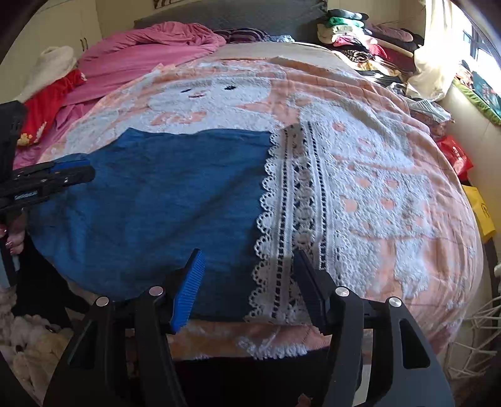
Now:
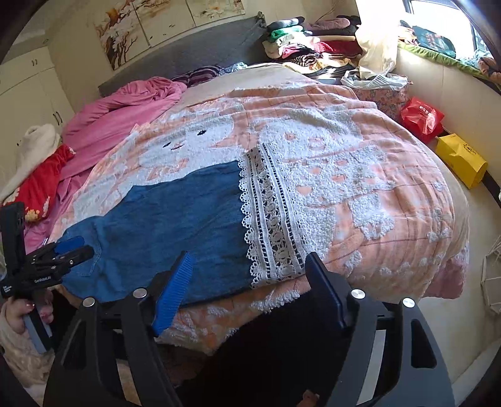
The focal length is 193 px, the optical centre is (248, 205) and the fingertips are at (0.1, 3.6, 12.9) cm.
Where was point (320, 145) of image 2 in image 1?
[370, 151]
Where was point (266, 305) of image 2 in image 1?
[260, 351]
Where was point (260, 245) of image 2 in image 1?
[276, 268]
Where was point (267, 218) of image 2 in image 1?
[294, 228]
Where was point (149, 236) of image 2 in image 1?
[131, 201]
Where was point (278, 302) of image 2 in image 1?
[276, 353]
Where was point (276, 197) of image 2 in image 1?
[314, 201]
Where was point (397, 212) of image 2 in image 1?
[433, 269]
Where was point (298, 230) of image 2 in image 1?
[335, 263]
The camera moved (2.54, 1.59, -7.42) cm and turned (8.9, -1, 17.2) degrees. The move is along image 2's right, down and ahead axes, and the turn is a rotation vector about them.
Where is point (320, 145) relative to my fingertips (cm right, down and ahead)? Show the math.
Same point in image 1: (370, 151)
Lens distortion: too large to triangulate
Estimated depth: about 30.7 cm
Right of the camera: about 12.4 cm
Down from the camera: about -10.5 cm
From the fingertips = (right, down, depth) - fingertips = (12.4, -10.5, 30.7) - (0.1, 3.6, 12.9) = (12.3, -14.1, 17.8) cm
Would the fingertips close on that exact spot? no
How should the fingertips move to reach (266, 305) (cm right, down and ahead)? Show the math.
Same point in image 1: (260, 351)
Lens distortion: too large to triangulate
Estimated depth: about 16.3 cm
Right of the camera: about 1.7 cm
Down from the camera: about 9.3 cm
From the fingertips = (right, down, depth) - fingertips = (1.7, 9.3, 16.3) - (0.1, 3.6, 12.9) = (1.6, 5.7, 3.4) cm
Would the fingertips close on that exact spot? no
